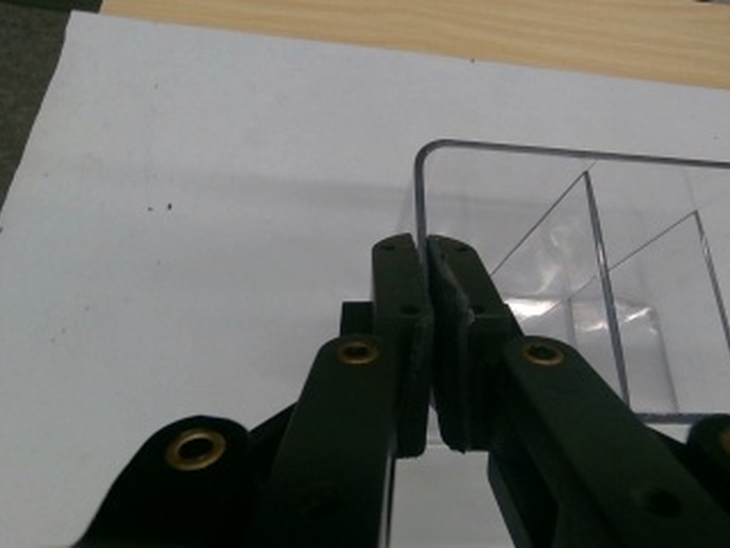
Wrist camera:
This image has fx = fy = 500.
Distance, the spot at (304, 28) to the spot at (226, 92)? Use cm.
=> About 7.5 cm apart.
depth of the spot at (169, 279)
Use cm.
=> Around 20.2 cm.
Work out whether the spot at (226, 92) or the spot at (140, 364) is the more distant one.
=> The spot at (226, 92), it's more distant.
How do the spot at (304, 28) and the spot at (532, 487) compare, which is closer to the camera?
=> Pretty sure it's the spot at (532, 487).
Find the depth of the spot at (644, 124). Use cm.
=> 24.9 cm from the camera.
Compute the depth of the spot at (10, 409) in camera coordinates. Use cm.
=> Estimated at 18.0 cm.
Checking: how far is the spot at (140, 364) from the spot at (532, 487)? Use cm.
=> About 16.1 cm, straight-line.
Find the real distance, not the image one, between the spot at (644, 124) and the spot at (10, 409). Use cm.
=> It comes to 30.6 cm.
